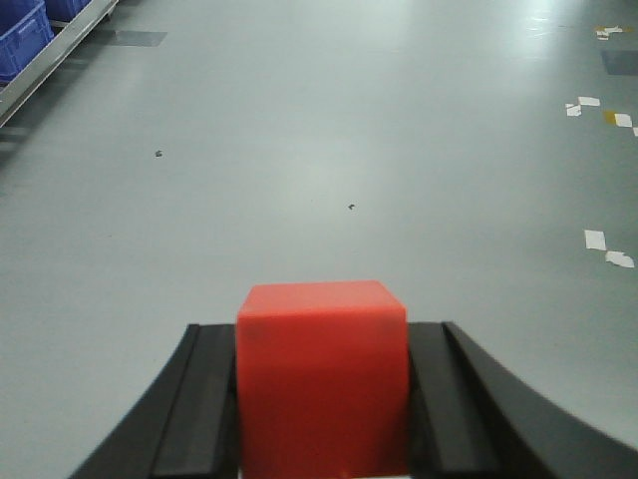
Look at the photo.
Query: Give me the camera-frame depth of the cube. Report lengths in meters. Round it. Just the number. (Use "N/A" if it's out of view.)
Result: 0.1
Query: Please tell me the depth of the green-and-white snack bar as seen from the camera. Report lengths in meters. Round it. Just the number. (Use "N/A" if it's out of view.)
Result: N/A
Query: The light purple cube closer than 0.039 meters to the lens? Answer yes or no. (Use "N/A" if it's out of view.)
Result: N/A
